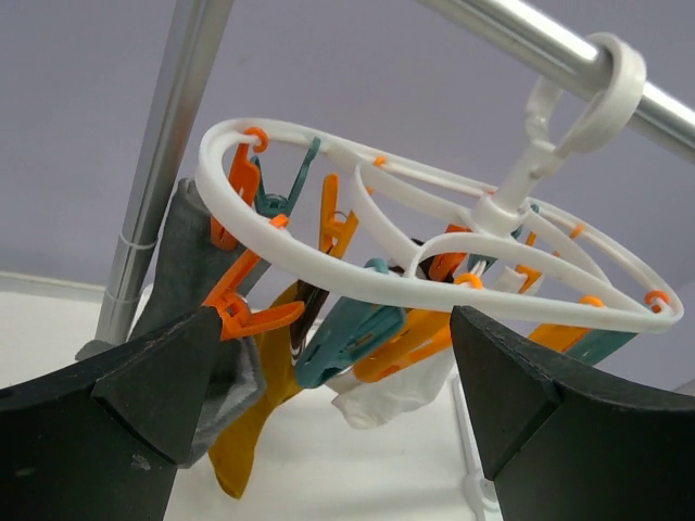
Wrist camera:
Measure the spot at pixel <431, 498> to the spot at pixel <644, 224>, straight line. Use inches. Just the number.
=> 20.2
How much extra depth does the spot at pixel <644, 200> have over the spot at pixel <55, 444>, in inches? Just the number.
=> 20.9
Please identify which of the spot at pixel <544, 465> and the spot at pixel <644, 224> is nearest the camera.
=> spot at pixel <544, 465>
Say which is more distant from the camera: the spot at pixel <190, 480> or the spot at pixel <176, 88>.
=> spot at pixel <190, 480>
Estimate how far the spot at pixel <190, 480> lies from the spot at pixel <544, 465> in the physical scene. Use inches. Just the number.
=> 18.8
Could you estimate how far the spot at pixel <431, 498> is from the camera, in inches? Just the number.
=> 22.8
